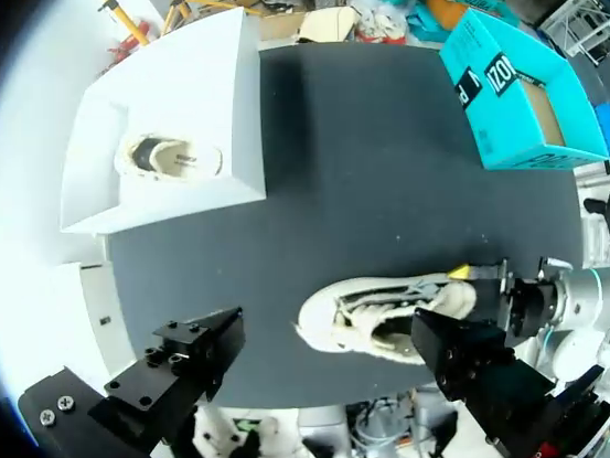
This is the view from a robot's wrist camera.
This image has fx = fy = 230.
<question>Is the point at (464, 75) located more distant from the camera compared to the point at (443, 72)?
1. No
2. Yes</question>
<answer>1. No</answer>
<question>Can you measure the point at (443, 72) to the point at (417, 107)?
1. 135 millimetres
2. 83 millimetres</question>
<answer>1. 135 millimetres</answer>
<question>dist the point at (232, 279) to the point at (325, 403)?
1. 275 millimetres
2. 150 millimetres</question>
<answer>1. 275 millimetres</answer>
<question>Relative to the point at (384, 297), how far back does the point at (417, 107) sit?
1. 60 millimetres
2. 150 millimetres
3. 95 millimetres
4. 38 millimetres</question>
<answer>1. 60 millimetres</answer>
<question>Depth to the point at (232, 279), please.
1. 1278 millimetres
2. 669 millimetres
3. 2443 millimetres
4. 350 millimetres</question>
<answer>4. 350 millimetres</answer>
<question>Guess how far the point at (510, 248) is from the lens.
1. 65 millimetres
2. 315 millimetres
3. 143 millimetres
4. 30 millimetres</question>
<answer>2. 315 millimetres</answer>
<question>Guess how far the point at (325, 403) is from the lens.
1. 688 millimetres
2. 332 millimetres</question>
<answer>2. 332 millimetres</answer>
